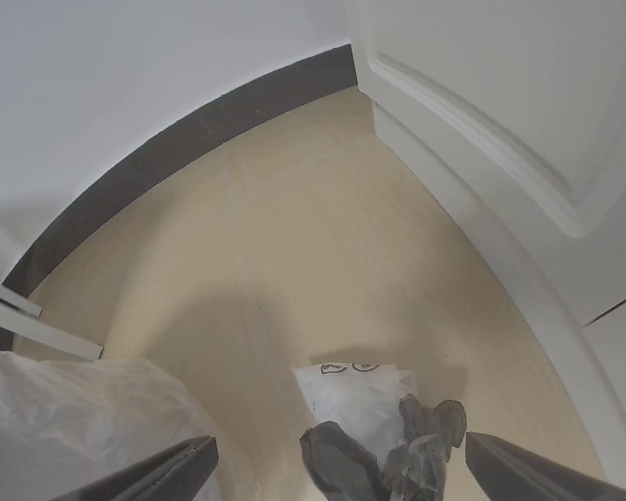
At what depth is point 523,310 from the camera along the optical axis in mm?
223

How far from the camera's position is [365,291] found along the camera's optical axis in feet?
0.969

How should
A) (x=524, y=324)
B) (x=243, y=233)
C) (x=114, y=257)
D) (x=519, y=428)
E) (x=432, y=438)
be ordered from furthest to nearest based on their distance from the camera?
1. (x=114, y=257)
2. (x=243, y=233)
3. (x=524, y=324)
4. (x=519, y=428)
5. (x=432, y=438)

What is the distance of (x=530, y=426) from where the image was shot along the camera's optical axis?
16.8 cm

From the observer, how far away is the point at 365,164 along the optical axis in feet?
1.355

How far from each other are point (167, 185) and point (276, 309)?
429mm

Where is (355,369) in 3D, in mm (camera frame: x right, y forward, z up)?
(36, 212, -99)

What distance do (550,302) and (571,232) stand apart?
8.0cm

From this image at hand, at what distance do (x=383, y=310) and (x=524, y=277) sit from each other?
0.145m

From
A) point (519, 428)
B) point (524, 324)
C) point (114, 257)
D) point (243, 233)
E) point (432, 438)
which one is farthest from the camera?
point (114, 257)

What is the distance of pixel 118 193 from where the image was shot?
0.553 meters

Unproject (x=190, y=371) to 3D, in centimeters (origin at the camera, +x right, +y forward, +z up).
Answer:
(-15.6, 30.3, -14.4)

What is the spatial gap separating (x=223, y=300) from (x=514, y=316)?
0.346 metres

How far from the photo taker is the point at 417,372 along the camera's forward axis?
0.758 feet

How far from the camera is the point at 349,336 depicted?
10.70 inches

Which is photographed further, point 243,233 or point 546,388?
point 243,233

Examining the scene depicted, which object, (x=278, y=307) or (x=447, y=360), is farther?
(x=278, y=307)

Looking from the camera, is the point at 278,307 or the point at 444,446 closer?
the point at 444,446

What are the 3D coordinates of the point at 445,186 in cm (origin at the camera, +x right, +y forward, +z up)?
(15.0, 29.3, 7.8)

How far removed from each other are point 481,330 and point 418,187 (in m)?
0.208

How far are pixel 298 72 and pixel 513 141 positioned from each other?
492mm

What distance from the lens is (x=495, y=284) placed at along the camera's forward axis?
0.839ft

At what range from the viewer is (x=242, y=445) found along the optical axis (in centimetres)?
23.6
